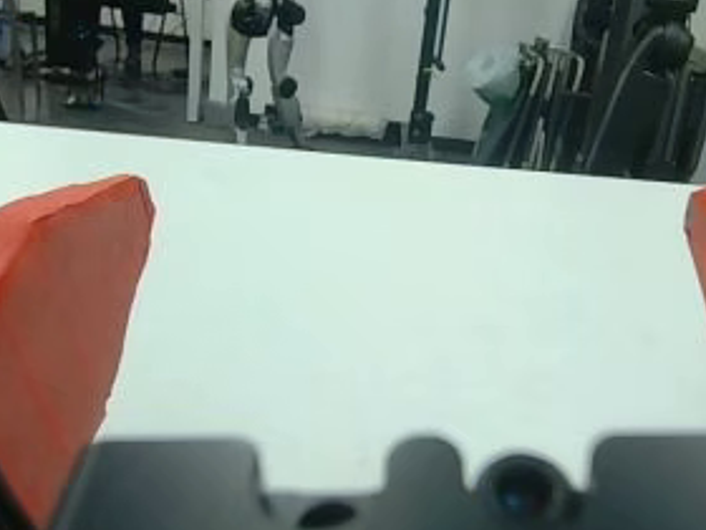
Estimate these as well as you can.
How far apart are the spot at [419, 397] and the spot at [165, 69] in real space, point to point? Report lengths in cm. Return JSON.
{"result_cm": 400.4}
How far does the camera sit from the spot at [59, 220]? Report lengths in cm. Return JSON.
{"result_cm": 10.4}
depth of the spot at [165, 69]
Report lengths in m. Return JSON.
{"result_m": 4.037}
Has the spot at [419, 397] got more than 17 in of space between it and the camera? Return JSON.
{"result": false}
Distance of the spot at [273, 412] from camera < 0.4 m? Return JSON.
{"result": true}
